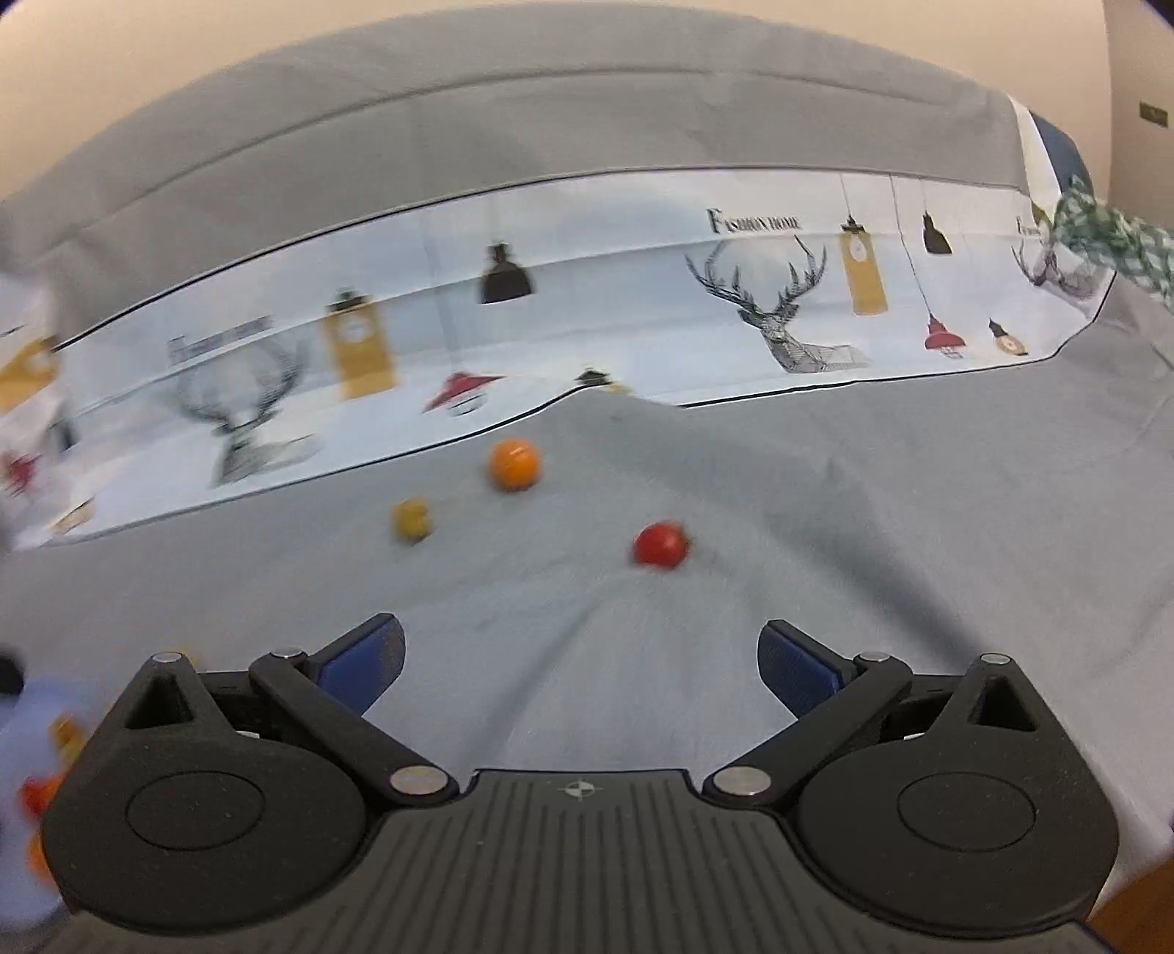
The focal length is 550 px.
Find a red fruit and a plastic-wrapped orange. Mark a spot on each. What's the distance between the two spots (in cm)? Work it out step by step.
Red fruit: at (662, 544), depth ≈ 33.3 cm
Plastic-wrapped orange: at (515, 461), depth ≈ 39.7 cm
Offset across the image ≈ 11.1 cm
Depth offset = 39.7 - 33.3 = 6.4 cm
Total distance = √(offset across the image² + depth offset²) = √(11.1² + 6.4²) = 12.8 cm
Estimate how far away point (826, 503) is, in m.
0.342
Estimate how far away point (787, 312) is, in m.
0.581
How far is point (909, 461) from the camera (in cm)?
40.6
